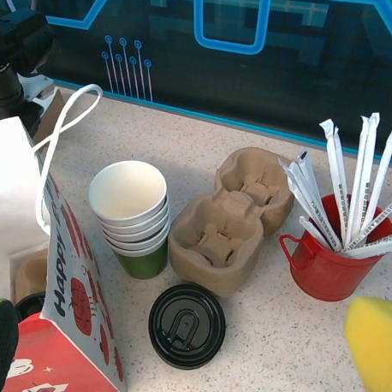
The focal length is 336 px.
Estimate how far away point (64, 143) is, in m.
0.70
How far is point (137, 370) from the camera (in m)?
0.41
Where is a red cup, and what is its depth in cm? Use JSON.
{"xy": [326, 268], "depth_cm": 39.2}
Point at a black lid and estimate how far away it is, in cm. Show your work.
Pixel: (188, 326)
Opposite edges: (148, 327), (225, 327)
Apparent span = 225 - 148 = 77 px
Actual span ≈ 8.9 cm
Depth = focal length · actual span / apparent span = 336 · 8.9 / 77 = 38.8 cm
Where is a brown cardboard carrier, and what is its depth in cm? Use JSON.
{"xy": [234, 223], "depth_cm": 43.5}
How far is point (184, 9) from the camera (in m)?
0.60
